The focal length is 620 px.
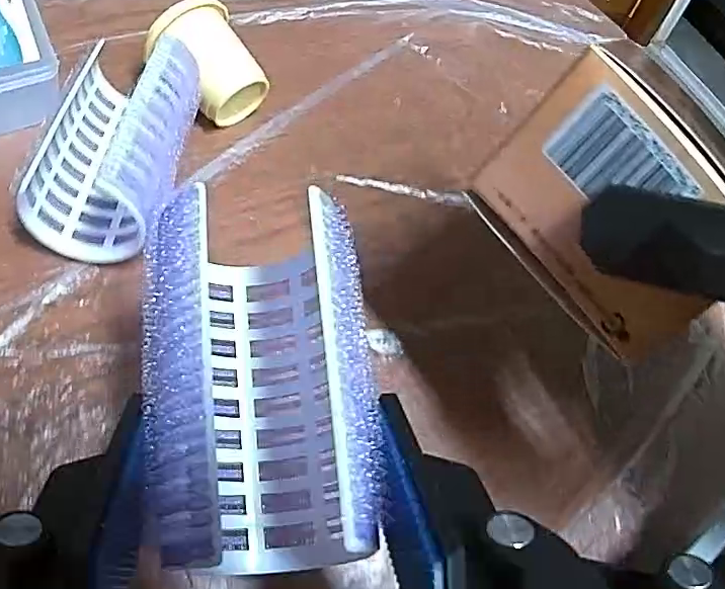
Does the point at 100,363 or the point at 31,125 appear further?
the point at 31,125

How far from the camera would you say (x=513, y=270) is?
0.712 feet

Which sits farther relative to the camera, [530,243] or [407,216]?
[407,216]

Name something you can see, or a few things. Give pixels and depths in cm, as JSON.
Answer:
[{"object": "small yellow cup", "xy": [212, 63], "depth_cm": 19.5}]

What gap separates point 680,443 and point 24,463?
0.211 meters

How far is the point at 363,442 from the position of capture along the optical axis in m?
0.099

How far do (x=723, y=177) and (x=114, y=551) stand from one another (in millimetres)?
129

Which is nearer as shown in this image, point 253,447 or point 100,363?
point 253,447

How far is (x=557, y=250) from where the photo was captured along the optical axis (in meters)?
0.135

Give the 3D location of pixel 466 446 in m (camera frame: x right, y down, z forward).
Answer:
(0.031, 0.044, 0.176)

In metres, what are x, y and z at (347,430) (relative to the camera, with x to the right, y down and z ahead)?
(-0.002, 0.022, 0.098)

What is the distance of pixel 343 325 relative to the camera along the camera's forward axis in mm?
108

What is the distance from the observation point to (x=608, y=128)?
4.62 inches

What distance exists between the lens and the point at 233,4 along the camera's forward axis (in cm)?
25.7

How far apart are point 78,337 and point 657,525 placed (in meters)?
0.190

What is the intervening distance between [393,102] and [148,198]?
128 mm

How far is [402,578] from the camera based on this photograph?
8.9 cm

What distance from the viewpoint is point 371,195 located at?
0.216 m
